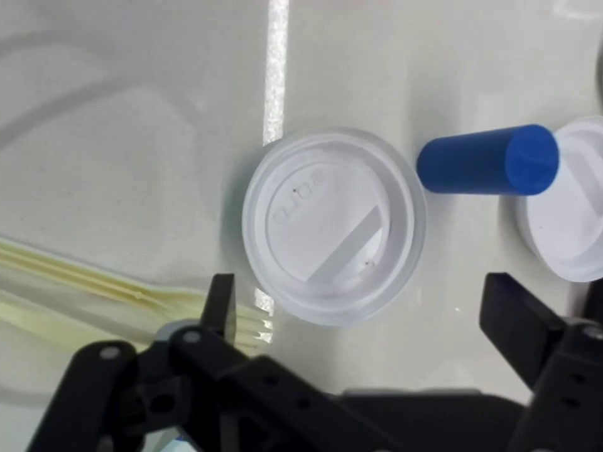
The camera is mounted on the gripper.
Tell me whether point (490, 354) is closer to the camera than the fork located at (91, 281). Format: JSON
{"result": false}
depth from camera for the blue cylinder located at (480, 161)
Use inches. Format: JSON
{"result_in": 8.0}
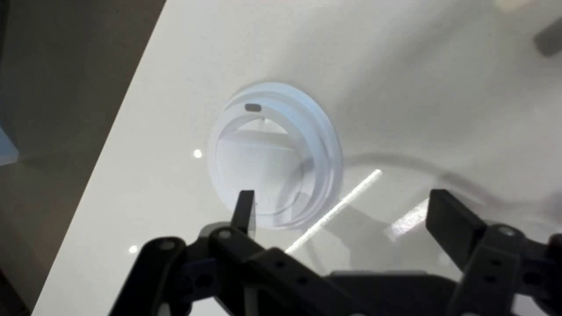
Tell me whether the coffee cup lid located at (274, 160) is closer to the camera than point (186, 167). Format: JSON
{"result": true}
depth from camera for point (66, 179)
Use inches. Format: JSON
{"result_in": 78.8}
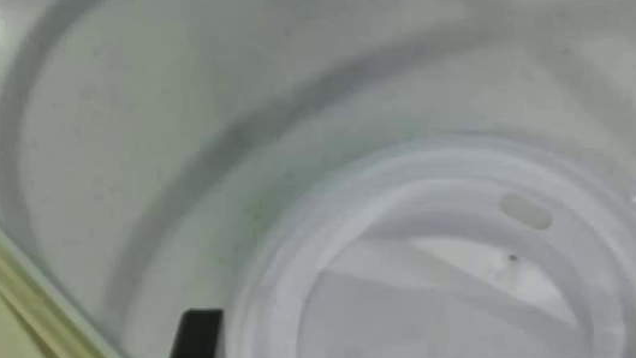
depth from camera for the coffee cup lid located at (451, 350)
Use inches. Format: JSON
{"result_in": 7.4}
